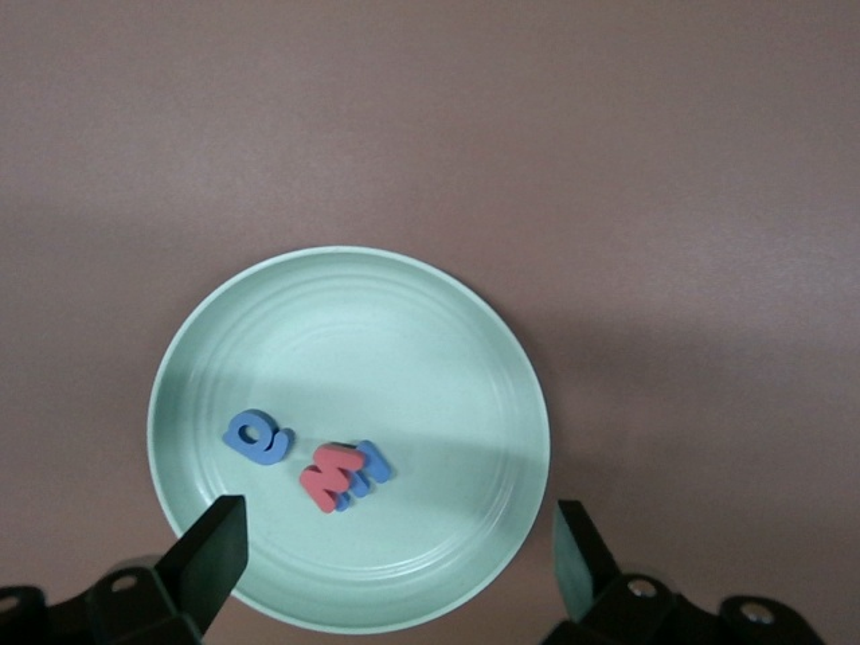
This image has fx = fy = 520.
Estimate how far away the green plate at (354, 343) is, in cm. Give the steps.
Physical size ~ 19.7 cm
Edge pixels: (212, 294), (488, 582)
Apparent size = sqrt((488 - 212)**2 + (582 - 294)**2) = 399 px
Distance = focal length * physical size / apparent size = 520 * 19.7 / 399 = 25.7 cm
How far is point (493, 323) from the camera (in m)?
0.244
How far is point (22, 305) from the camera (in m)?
0.276
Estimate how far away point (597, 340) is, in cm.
27.4
